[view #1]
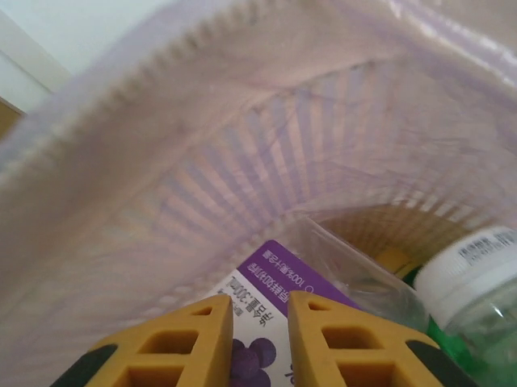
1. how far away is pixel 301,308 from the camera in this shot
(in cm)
7.8 centimeters.
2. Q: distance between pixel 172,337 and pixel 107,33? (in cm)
34.1 centimeters.
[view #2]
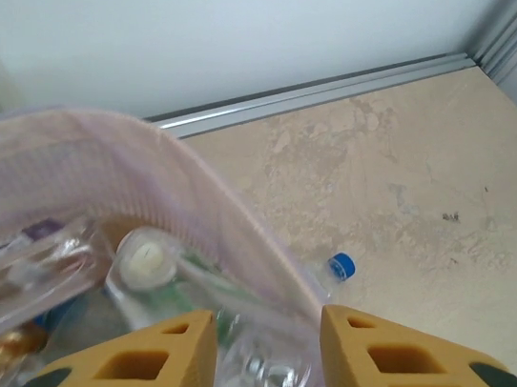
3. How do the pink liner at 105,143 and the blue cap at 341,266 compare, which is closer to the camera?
The pink liner.
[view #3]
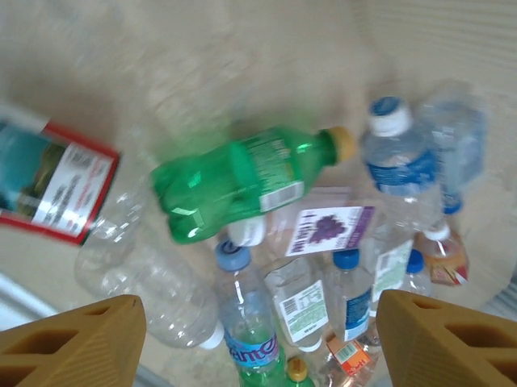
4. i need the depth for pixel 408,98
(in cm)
31.6 centimeters.
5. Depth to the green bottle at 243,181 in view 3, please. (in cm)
21.4 centimeters.
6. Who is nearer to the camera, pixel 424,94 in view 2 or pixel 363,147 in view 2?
Pixel 363,147 in view 2.
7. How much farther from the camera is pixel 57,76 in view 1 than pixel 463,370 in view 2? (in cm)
26.2 centimeters.
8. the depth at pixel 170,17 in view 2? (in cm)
49.9 centimeters.
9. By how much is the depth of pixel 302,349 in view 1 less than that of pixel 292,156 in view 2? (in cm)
52.1 centimeters.
